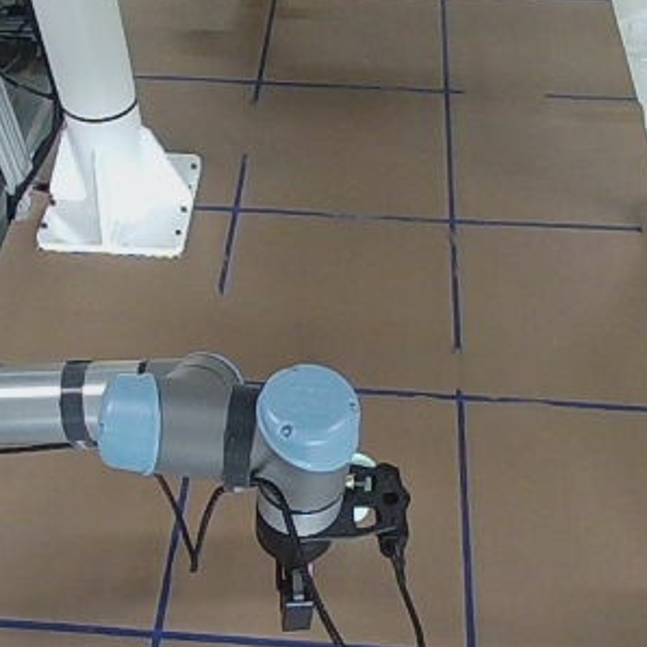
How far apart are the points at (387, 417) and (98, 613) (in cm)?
49.7
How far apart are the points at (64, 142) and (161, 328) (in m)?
0.37
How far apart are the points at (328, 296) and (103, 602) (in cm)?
62.2
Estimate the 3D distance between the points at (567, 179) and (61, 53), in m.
0.94
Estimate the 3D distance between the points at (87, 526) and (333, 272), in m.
0.60
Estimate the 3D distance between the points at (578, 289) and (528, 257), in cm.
10.6
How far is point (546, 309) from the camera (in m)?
1.35
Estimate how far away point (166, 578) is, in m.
1.07
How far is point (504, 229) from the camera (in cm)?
146.0
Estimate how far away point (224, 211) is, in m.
1.49
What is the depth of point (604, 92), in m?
1.70
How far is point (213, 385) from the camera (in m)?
0.61
